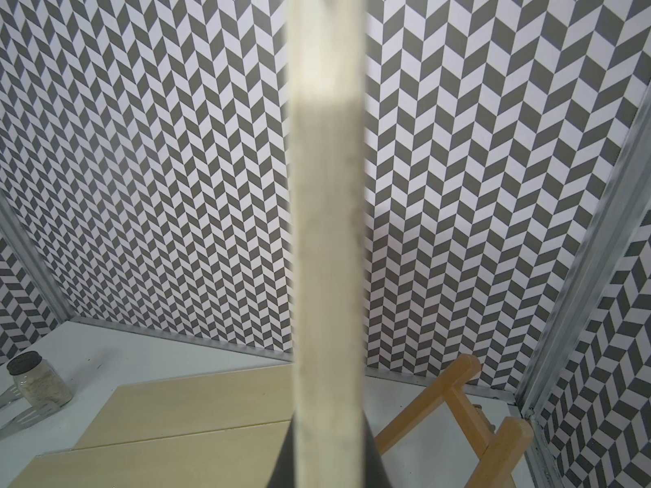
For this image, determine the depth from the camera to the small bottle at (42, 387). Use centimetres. The depth is 53.2 cm.
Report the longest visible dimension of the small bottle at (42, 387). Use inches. close to 4.4 in
